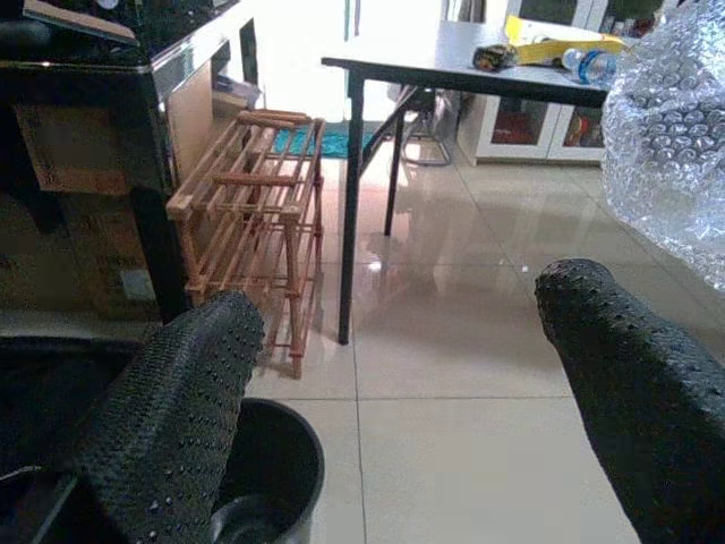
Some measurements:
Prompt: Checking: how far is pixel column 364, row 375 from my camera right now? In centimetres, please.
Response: 102.0 centimetres

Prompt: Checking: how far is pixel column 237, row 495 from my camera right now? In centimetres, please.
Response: 75.4 centimetres

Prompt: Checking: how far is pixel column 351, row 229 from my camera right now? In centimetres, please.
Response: 92.0 centimetres

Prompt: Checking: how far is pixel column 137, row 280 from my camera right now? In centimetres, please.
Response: 101.4 centimetres

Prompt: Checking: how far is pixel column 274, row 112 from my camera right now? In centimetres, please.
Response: 111.3 centimetres

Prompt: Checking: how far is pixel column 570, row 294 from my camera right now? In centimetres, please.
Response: 8.8 centimetres

